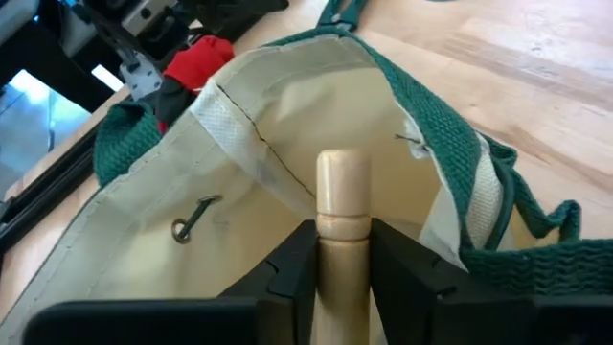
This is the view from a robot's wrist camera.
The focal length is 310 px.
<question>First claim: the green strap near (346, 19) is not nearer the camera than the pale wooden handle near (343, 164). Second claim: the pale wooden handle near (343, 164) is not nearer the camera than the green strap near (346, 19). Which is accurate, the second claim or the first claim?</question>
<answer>the first claim</answer>
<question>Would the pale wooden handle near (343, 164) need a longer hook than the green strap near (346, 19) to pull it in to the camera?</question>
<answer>no</answer>
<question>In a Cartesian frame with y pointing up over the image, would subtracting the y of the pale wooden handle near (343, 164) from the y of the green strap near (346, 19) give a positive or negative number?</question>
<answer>positive</answer>
